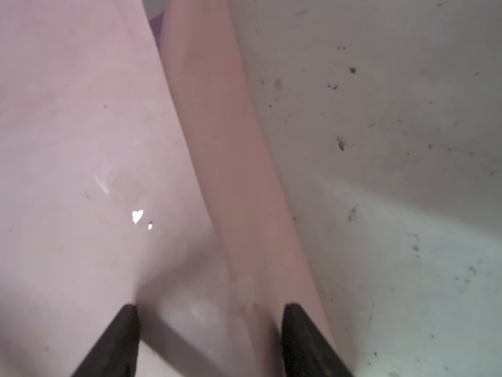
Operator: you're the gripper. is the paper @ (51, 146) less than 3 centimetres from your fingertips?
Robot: No.
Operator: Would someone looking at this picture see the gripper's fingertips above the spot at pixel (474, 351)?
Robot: Yes.
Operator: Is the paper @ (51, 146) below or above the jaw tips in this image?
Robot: Above.
